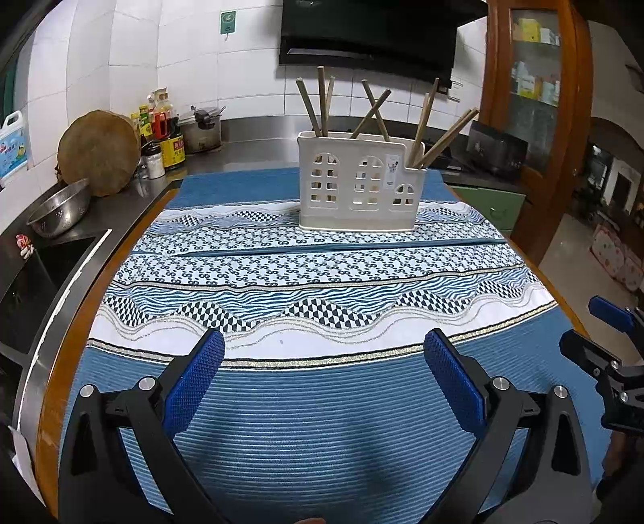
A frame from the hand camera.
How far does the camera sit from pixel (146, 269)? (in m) The camera is 0.283 m from pixel (146, 269).
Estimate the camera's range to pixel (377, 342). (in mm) It's 233 mm away.
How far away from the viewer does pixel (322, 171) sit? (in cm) About 32.9 cm.
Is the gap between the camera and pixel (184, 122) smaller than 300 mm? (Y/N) N
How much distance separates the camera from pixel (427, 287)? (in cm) Maybe 29.9 cm.
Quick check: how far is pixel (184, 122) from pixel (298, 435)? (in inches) It comes to 42.1 in.
